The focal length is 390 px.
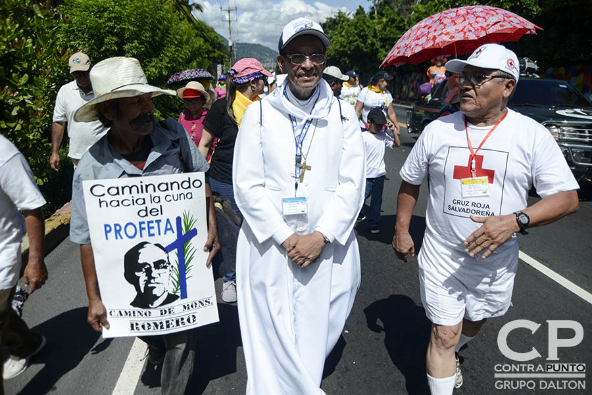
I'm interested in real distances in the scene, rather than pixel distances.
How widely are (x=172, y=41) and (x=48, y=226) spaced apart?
4866mm

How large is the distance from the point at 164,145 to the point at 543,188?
2.12m

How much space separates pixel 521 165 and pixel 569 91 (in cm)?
735

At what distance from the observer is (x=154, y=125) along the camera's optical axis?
91.2 inches

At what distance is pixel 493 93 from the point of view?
2125 millimetres

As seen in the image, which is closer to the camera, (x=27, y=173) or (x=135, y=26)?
(x=27, y=173)

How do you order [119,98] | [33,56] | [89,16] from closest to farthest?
[119,98] → [33,56] → [89,16]

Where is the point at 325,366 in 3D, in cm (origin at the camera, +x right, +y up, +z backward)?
(22, -127, -290)

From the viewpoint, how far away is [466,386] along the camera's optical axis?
2.68 m

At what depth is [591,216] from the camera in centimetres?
602

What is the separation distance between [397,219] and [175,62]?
287 inches

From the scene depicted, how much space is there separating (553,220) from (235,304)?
2.76 m

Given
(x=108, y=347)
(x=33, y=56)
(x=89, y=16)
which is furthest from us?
(x=89, y=16)

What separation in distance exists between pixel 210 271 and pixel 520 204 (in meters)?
1.84

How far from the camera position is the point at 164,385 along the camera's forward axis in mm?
2350

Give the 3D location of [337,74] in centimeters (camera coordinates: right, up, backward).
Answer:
(78, 233, -730)

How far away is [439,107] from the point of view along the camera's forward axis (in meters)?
10.1

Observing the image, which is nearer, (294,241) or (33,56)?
(294,241)

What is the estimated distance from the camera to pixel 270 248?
2189mm

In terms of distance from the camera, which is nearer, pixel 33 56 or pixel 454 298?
pixel 454 298

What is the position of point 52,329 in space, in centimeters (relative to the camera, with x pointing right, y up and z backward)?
(-213, -115, -336)

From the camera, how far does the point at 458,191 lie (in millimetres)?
2236

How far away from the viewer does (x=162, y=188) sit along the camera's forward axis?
7.15 ft
